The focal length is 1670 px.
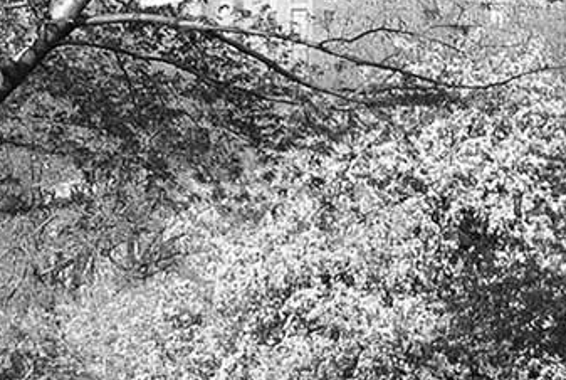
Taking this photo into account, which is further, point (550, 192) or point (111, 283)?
point (111, 283)

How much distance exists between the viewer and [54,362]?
1748 inches

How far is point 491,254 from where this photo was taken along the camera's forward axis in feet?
90.9

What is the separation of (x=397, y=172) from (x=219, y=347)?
23.1 feet

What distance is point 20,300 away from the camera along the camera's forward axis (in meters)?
46.1

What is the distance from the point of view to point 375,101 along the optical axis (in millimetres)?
11157

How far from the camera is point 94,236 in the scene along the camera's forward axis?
4414 centimetres

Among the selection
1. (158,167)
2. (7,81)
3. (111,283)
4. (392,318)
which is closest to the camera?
(7,81)

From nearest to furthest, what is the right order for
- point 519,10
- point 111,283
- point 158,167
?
point 158,167
point 519,10
point 111,283

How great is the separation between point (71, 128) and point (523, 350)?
22.7 ft

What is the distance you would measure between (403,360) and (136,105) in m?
17.0

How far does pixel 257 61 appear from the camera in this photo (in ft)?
40.3

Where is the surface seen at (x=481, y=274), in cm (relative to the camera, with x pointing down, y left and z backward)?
(106, -248, -2085)

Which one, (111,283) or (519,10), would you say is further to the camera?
(111,283)

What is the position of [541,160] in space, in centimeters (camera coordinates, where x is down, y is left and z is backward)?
(-51, -455, -2943)

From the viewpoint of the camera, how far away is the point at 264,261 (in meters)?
32.5

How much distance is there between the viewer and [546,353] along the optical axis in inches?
737

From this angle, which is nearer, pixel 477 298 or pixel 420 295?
pixel 477 298

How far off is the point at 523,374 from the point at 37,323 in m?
20.2

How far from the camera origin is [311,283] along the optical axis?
31762 millimetres

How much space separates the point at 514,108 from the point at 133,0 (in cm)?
1875

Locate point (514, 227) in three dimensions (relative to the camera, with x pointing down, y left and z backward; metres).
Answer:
(0.67, -4.09, -29.48)

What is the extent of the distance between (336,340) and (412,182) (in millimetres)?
3175
